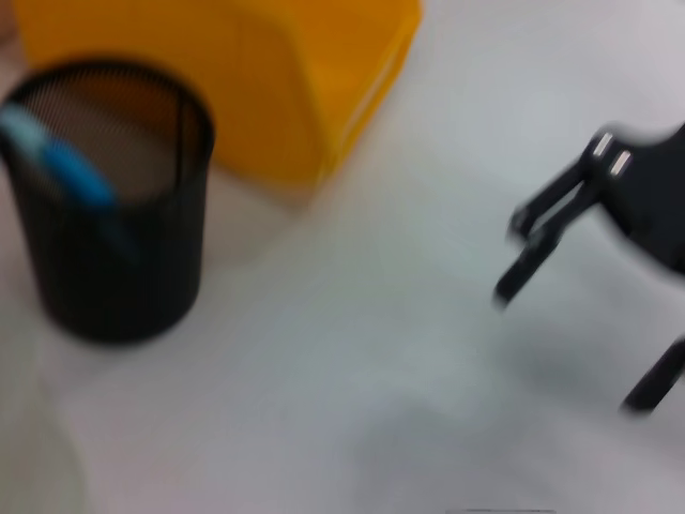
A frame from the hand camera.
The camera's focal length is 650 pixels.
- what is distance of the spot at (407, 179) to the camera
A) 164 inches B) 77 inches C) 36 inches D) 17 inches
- D) 17 inches
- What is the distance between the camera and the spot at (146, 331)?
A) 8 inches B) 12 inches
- B) 12 inches
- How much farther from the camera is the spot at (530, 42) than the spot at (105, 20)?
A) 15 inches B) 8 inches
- B) 8 inches
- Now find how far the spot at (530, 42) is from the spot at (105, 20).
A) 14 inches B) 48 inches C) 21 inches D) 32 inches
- A) 14 inches
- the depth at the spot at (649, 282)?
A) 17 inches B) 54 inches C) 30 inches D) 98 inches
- A) 17 inches
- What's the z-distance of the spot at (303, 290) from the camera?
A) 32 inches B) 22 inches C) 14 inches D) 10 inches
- C) 14 inches
